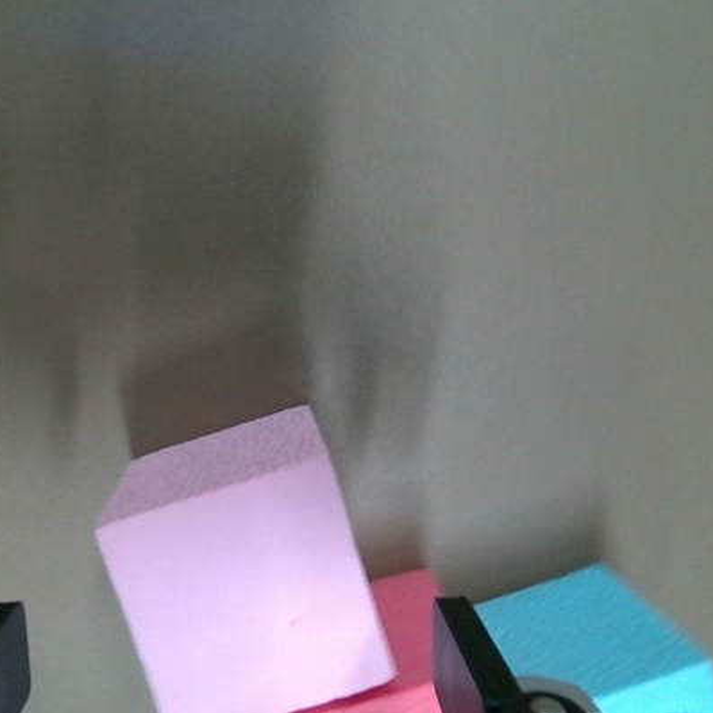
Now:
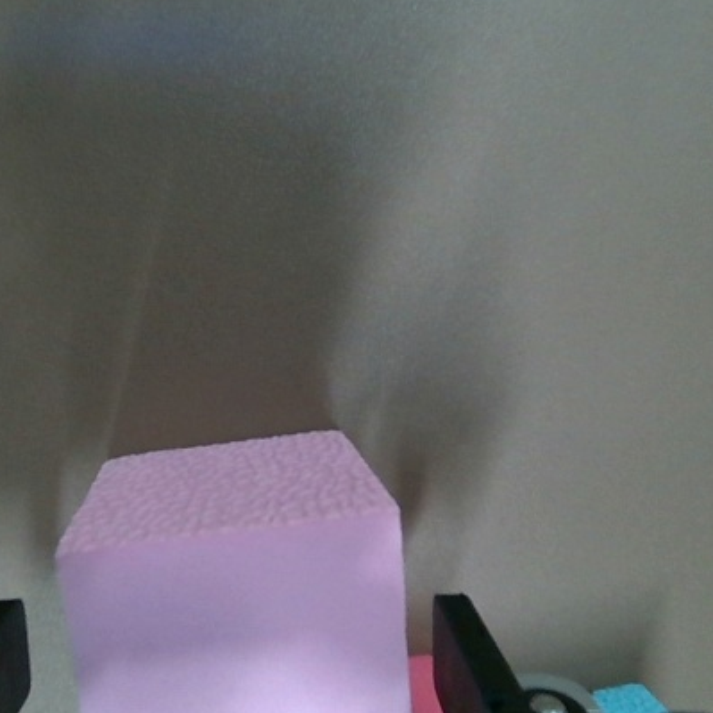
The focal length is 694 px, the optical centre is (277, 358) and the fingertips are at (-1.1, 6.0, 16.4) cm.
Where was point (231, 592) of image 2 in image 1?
[222, 536]
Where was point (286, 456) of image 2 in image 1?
[262, 432]
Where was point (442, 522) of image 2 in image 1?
[398, 453]
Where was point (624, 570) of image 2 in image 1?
[565, 475]
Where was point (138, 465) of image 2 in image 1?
[154, 460]
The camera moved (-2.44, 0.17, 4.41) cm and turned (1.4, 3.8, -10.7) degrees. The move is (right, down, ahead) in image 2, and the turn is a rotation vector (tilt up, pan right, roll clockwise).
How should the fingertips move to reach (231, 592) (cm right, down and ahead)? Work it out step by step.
In image 1: (222, 536)
Lens distortion: small
Corrected for the turn = (222, 536) rotated by (-1.4, -3.8, 10.7) degrees = (141, 538)
Disparity in x = 141 − 231 = -90 px
Pixels from centre = 141 − 277 = -136 px
Depth = (focal length × move right − pixels from centre × move ahead) / disparity = (694 × (-2.44) − (-136) × 4.41) / (-90) = (-1693.36 − (-599.76)) / (-90) = -1093.6 / (-90) = 12.2 cm
Right of the camera = (x − centre x) × depth / focal length = (231 − 277) × 12.2 / 694 = -0.8 cm
Down from the camera = (y − centre y) × depth / focal length = (592 − 358) × 12.2 / 694 = 4.1 cm
Offset = (right, down, depth) − fingertips = (-0.8, 4.1, 12.2) − (-1.1, 6.0, 16.4) = (0.3, -1.9, -4.2) cm
Would closing now pinch that exact spot? no
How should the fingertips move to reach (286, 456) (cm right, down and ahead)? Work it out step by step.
In image 1: (262, 432)
Lens distortion: small
Corrected for the turn = (262, 432) rotated by (-1.4, -3.8, 10.7) degrees = (201, 441)
Disparity in x = 201 − 286 = -85 px
Pixels from centre = 201 − 277 = -76 px
Depth = (focal length × move right − pixels from centre × move ahead) / disparity = (694 × (-2.44) − (-76) × 4.41) / (-85) = (-1693.36 − (-335.16)) / (-85) = -1358.2 / (-85) = 16.0 cm
Right of the camera = (x − centre x) × depth / focal length = (286 − 277) × 16.0 / 694 = 0.2 cm
Down from the camera = (y − centre y) × depth / focal length = (456 − 358) × 16.0 / 694 = 2.3 cm
Offset = (right, down, depth) − fingertips = (0.2, 2.3, 16.0) − (-1.1, 6.0, 16.4) = (1.3, -3.7, -0.4) cm
Would closing now pinch that exact spot? no
